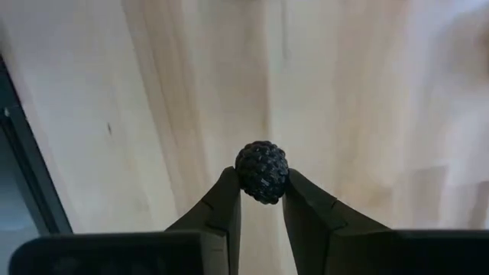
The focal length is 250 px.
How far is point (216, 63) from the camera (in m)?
0.14
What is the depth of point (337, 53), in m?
0.15
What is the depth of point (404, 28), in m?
0.15
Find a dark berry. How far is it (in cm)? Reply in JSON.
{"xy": [261, 172], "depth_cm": 9.4}
